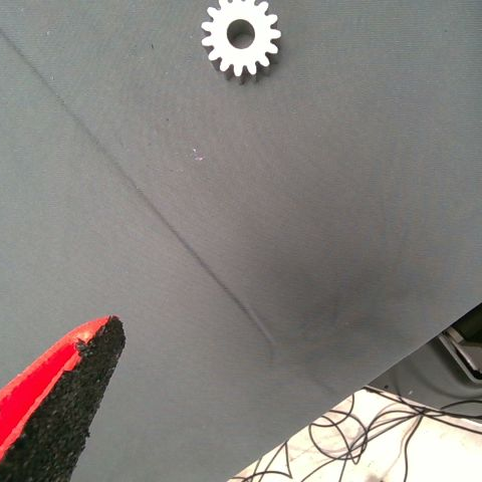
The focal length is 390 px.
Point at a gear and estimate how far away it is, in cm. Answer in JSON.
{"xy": [240, 22], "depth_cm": 20.7}
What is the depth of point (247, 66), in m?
0.21
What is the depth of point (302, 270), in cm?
25.5
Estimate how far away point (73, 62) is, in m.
0.23
